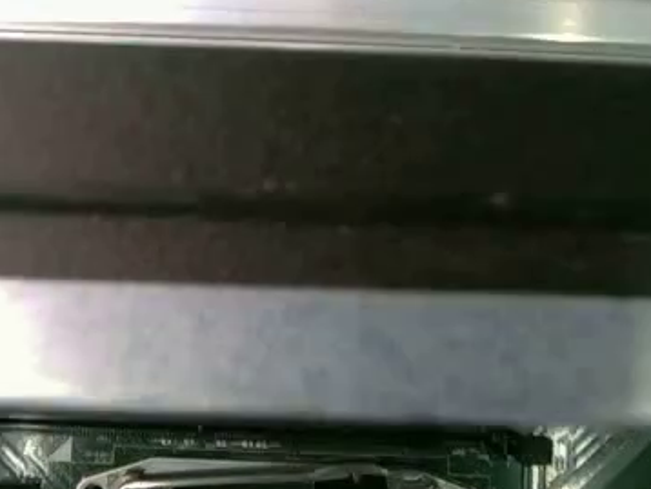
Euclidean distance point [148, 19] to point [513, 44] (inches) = 4.3
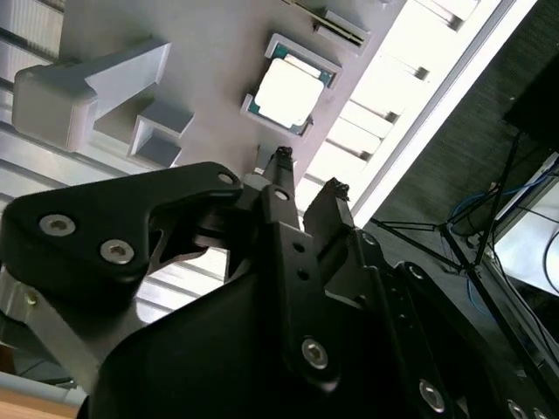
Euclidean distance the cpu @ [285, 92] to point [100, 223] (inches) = 8.3
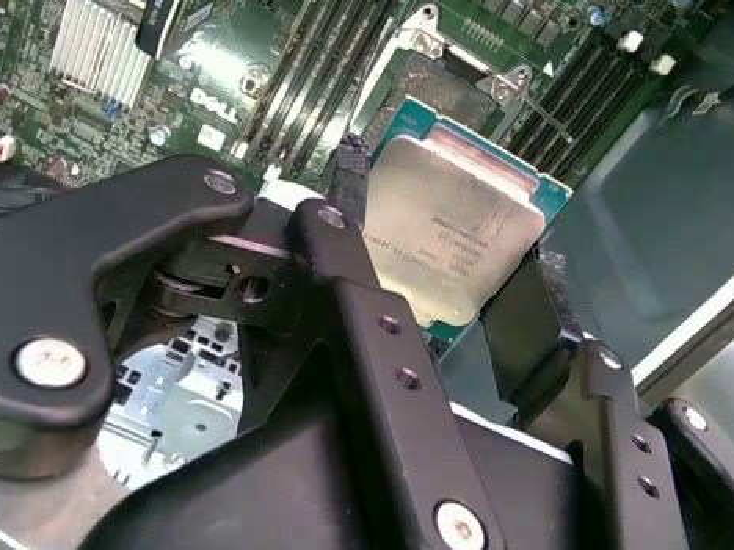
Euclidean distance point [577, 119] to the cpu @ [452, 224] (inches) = 8.0
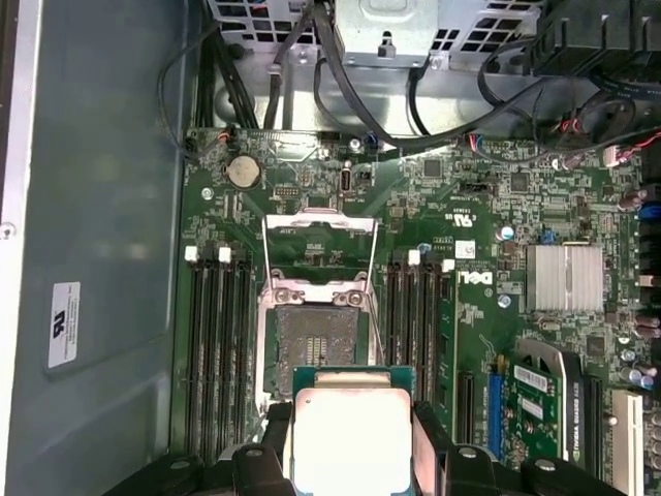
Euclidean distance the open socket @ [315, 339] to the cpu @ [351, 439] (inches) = 4.4
